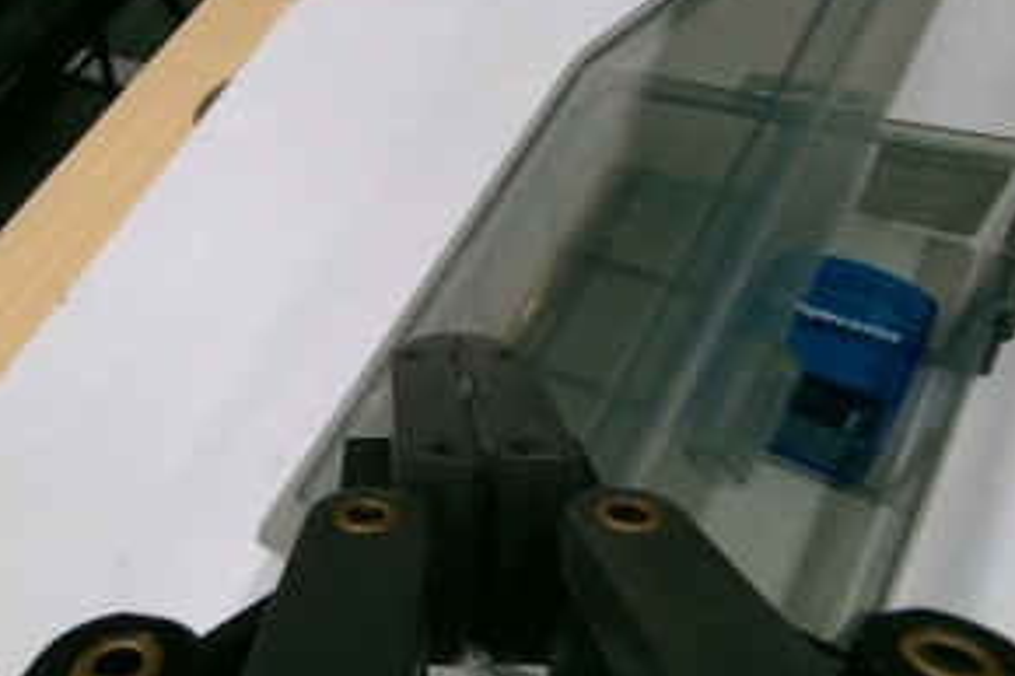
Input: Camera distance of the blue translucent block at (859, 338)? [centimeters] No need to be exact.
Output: The blue translucent block at (859, 338) sits about 21 cm away.
